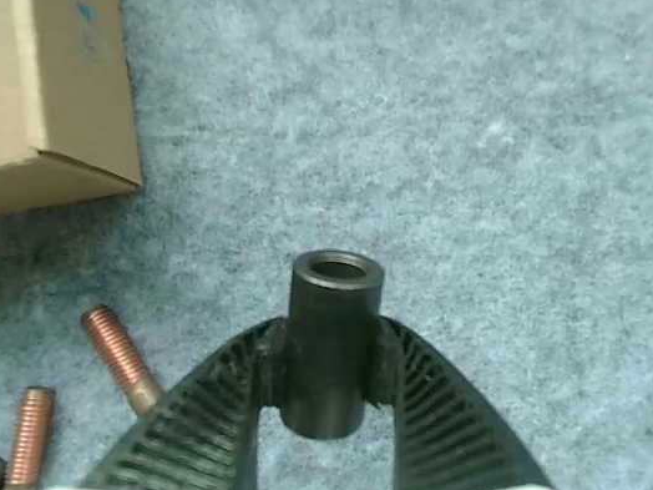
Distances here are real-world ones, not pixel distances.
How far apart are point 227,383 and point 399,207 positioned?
88 mm

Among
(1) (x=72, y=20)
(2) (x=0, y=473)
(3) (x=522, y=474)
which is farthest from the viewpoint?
(2) (x=0, y=473)

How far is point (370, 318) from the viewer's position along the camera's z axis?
0.111m

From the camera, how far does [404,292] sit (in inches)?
6.73

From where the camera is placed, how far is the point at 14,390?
18.5cm

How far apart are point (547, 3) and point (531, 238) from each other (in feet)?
0.243

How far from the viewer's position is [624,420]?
0.162m

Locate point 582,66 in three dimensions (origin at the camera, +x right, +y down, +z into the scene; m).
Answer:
(0.079, -0.055, 0.168)

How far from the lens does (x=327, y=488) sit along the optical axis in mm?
172

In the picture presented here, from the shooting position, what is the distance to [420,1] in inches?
6.88

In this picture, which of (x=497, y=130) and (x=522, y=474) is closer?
(x=522, y=474)

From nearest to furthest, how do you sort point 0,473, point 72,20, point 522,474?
1. point 522,474
2. point 72,20
3. point 0,473

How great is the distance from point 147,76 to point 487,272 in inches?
4.91

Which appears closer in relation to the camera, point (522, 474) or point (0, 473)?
point (522, 474)

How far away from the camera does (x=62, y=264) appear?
0.606 ft

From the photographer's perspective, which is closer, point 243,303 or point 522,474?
point 522,474

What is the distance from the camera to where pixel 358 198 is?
0.571 feet

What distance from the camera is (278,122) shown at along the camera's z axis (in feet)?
0.585

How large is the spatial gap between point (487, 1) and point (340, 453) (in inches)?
5.77

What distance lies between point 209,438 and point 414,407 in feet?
0.112

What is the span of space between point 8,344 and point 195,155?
3.30 inches

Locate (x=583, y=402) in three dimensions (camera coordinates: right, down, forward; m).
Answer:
(0.076, 0.046, 0.164)

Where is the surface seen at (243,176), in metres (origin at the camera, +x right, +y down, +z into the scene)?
(-0.026, -0.022, 0.179)
